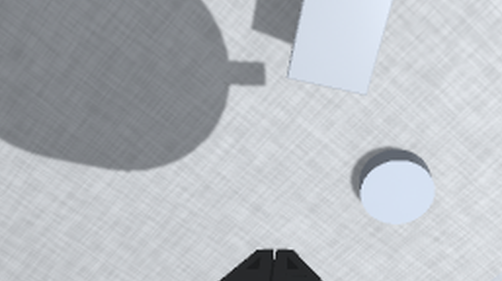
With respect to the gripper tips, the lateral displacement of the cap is 1.9 in right.
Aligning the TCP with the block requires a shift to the right.
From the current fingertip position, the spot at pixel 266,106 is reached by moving 0.4 in left, 0.4 in up and 3.8 in forward.
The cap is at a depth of 9.7 in.
